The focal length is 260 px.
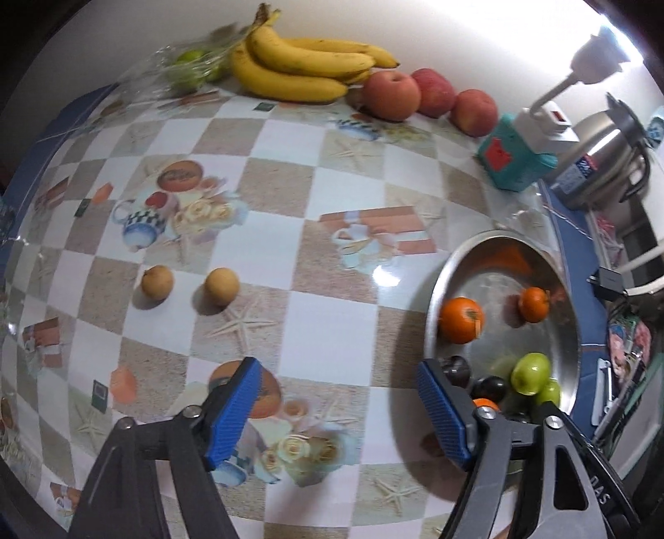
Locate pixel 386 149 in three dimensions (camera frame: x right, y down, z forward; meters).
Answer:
(0.054, -0.156, 0.243)

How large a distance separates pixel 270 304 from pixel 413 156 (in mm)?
221

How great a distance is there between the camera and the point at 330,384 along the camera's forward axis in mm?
171

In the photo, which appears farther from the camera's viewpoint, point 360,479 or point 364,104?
point 364,104

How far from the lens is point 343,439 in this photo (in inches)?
6.34

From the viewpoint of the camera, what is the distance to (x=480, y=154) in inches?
10.83

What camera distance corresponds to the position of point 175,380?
0.150 meters

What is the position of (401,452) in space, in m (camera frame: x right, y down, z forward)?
(0.050, 0.124, 0.164)

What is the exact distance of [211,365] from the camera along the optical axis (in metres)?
0.159

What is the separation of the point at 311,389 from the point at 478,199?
0.882ft

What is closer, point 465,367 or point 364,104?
point 465,367

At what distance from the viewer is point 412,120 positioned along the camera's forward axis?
0.277 m

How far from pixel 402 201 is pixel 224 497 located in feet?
0.971

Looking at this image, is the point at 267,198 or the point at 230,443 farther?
the point at 267,198

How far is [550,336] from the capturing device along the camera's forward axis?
0.720 ft

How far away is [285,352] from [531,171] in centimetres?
34.6

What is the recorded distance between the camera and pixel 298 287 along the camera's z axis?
18.6 centimetres

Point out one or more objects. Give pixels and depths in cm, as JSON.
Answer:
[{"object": "steel bowl", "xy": [432, 315], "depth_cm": 16.4}, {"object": "checkered tablecloth", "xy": [270, 232], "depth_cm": 19.4}]
